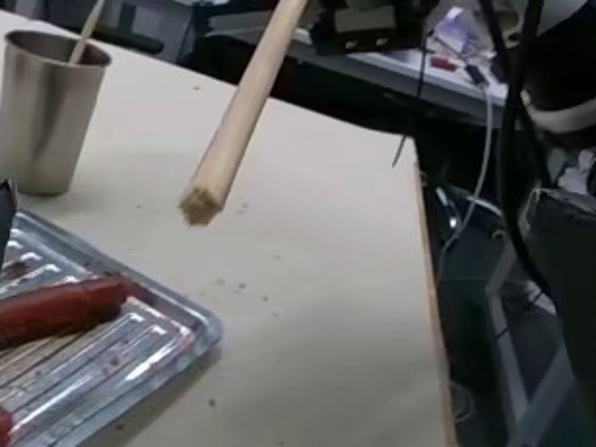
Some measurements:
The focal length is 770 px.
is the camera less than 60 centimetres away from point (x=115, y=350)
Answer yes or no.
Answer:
yes
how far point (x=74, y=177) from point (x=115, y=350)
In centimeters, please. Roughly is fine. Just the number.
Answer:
18
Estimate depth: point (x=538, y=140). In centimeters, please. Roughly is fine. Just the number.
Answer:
41
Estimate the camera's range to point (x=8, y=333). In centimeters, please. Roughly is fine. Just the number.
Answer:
30
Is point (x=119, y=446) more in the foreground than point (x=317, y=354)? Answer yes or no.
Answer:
yes
